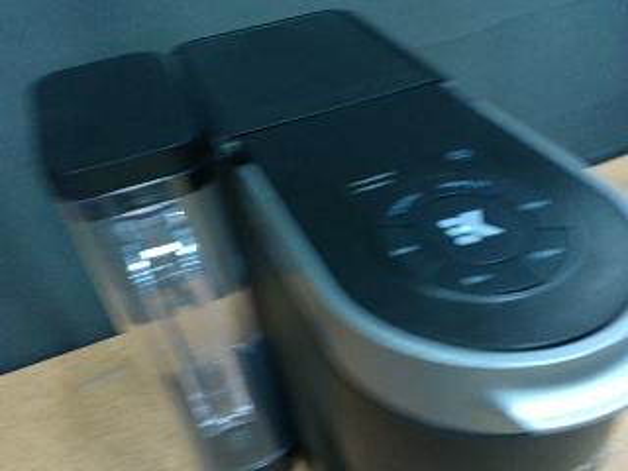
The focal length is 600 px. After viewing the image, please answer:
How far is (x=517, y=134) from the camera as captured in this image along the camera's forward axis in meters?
0.255

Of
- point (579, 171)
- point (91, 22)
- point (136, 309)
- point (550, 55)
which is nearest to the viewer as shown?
point (579, 171)

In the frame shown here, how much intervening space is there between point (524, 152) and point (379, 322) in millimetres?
108

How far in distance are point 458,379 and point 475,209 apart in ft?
0.227

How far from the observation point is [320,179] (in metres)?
0.242

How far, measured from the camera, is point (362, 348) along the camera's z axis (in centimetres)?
18.7

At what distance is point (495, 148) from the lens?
0.248 m

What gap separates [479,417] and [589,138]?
67.4 cm

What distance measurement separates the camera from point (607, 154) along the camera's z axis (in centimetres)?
78.6

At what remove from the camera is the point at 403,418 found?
19.7 centimetres

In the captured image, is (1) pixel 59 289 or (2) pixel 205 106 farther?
(1) pixel 59 289

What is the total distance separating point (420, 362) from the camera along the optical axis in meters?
0.174

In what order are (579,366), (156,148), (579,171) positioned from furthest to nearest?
(156,148) > (579,171) > (579,366)

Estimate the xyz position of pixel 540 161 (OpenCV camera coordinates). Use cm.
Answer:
(8.5, -2.9, 23.7)

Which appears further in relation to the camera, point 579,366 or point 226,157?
point 226,157

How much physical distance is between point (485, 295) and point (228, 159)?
14.2 centimetres

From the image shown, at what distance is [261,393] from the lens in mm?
415

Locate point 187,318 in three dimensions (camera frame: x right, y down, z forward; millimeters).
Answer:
(-65, 40, 285)

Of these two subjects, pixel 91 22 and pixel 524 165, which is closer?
pixel 524 165

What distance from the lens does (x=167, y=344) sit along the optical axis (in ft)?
0.956

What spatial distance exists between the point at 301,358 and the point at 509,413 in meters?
0.126

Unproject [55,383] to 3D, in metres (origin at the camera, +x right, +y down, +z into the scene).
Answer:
(-0.248, 0.138, 0.561)

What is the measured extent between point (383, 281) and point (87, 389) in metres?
0.447
